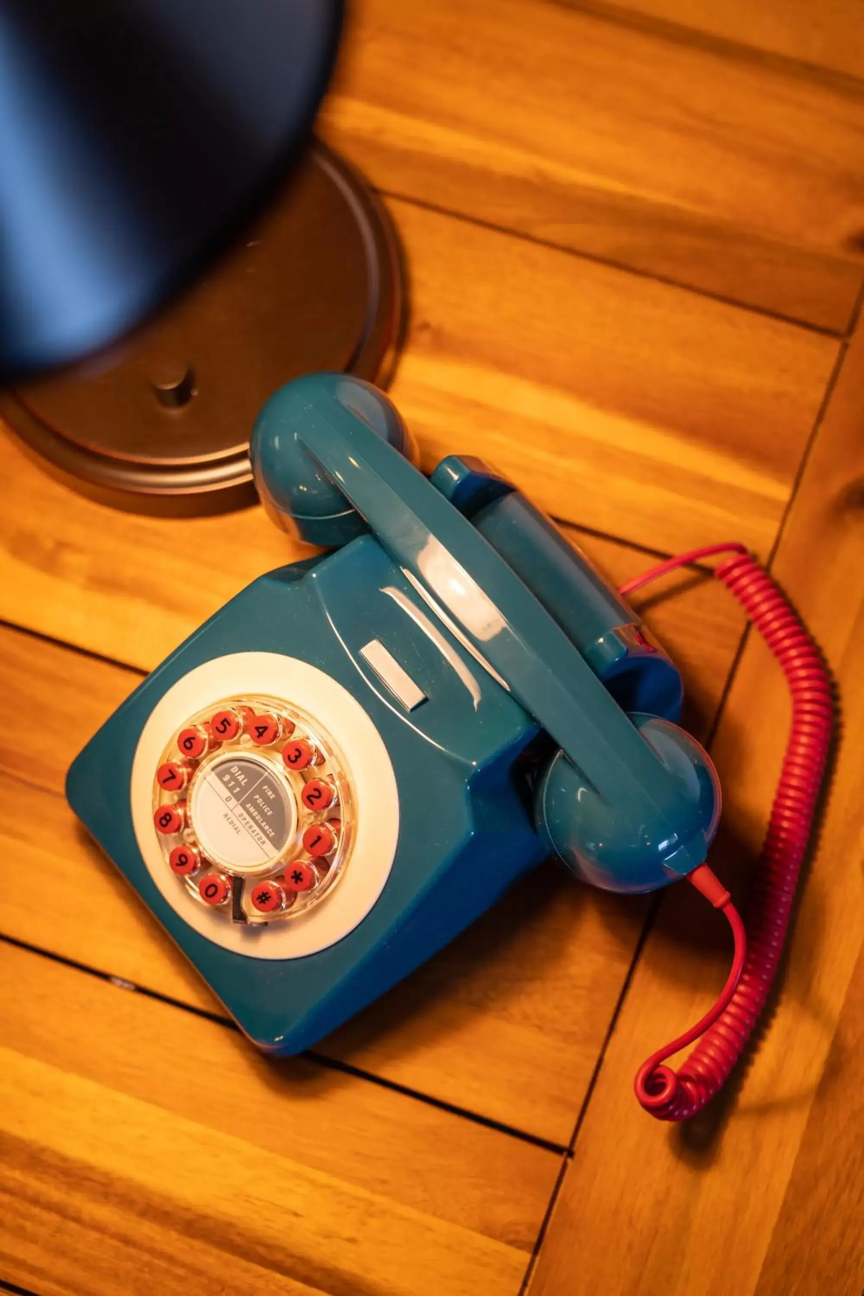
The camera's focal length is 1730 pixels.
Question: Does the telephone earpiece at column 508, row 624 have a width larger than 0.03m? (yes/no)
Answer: Yes.

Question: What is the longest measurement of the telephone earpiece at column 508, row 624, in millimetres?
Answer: 214mm.

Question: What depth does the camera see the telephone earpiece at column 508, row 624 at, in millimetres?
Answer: 575mm.

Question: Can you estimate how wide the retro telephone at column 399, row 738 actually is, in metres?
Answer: 0.250m.

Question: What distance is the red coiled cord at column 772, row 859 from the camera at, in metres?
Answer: 0.681m.

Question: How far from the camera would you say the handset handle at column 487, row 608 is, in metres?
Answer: 0.576m.

